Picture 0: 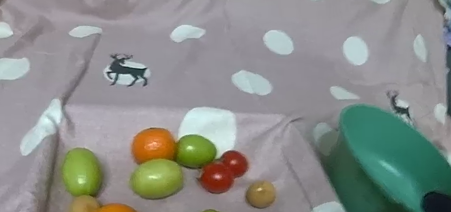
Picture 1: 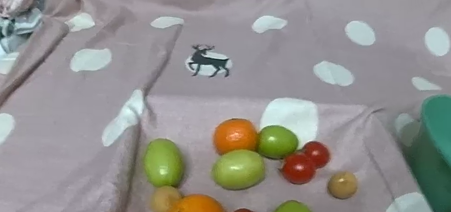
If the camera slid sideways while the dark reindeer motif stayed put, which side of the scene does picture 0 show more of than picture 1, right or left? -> Right
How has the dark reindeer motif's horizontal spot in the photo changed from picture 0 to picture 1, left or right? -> Right
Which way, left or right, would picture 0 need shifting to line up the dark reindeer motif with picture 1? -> Right
